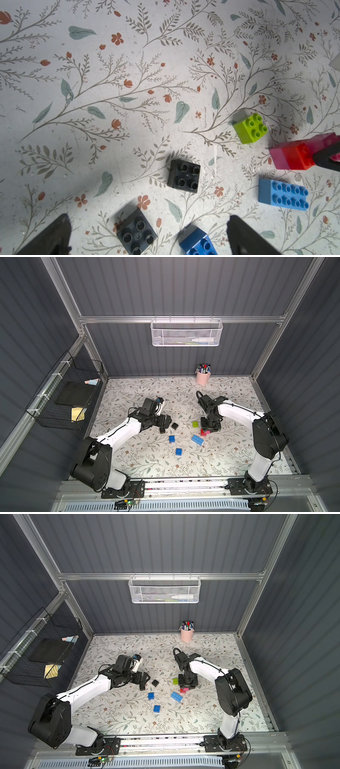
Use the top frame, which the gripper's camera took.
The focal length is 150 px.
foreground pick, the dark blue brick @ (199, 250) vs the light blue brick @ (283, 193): dark blue brick
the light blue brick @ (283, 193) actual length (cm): 6.9
